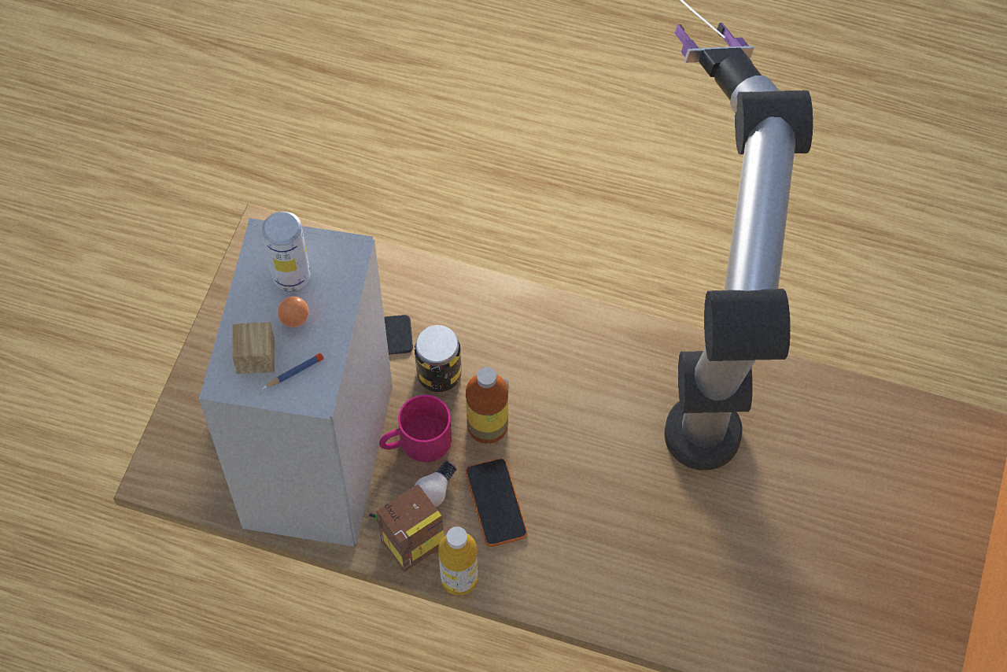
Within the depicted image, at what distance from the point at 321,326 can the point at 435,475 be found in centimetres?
45.0

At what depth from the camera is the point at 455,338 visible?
9.550ft

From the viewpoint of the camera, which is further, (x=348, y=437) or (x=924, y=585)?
(x=924, y=585)

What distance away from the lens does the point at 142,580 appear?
3.656 metres

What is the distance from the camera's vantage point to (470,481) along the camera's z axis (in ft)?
9.520

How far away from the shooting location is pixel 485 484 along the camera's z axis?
2899mm

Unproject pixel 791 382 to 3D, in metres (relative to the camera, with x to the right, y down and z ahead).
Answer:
(0.475, 0.076, 2.994)

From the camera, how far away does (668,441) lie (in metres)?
2.914

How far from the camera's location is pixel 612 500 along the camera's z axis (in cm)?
289.5

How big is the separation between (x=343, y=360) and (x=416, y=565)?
0.489 m

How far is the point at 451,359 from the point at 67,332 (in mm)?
1334

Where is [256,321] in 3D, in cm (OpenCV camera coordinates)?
(-34.2, -2.0, 251.7)

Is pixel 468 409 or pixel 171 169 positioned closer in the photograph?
pixel 468 409

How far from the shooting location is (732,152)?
413.9cm

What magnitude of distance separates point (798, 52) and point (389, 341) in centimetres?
167.4

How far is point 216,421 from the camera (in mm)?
2517

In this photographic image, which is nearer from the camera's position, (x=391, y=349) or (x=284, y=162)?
(x=391, y=349)

